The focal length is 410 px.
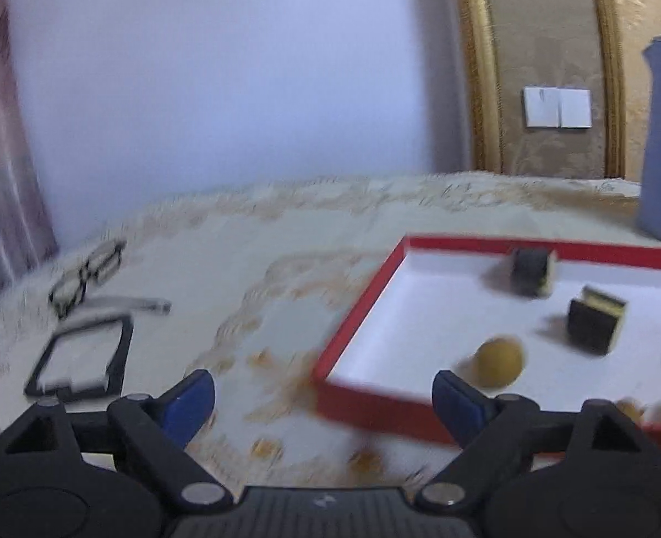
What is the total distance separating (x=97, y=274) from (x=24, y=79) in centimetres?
98.3

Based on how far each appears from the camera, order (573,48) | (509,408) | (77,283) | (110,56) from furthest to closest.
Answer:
1. (110,56)
2. (573,48)
3. (77,283)
4. (509,408)

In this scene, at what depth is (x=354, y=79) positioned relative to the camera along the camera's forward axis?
88.1 centimetres

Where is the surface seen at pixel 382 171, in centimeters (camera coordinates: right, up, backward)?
(12.6, 23.6, -96.8)

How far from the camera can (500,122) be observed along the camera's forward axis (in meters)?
0.805

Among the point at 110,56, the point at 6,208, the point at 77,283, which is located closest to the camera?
the point at 77,283

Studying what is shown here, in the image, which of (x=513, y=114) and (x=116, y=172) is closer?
(x=513, y=114)

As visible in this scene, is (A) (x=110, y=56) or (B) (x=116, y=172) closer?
(A) (x=110, y=56)

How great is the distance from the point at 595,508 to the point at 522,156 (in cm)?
92.4

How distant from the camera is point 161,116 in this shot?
3.076ft

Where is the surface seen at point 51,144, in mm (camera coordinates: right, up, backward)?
(-826, 374, -975)

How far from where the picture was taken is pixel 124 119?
0.943 metres

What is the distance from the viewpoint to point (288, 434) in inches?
8.14

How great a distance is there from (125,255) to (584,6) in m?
1.056

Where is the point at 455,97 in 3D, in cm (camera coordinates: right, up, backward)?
(29.7, 40.6, -88.1)

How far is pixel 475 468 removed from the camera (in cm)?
6.8

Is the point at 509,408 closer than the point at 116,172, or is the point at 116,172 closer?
the point at 509,408

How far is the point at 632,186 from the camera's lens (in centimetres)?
52.2

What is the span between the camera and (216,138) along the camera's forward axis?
3.138 ft

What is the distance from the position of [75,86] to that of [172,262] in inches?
33.65

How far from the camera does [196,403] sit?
12.0 cm

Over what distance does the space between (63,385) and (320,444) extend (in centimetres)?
20.1

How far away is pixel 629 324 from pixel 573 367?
72 millimetres
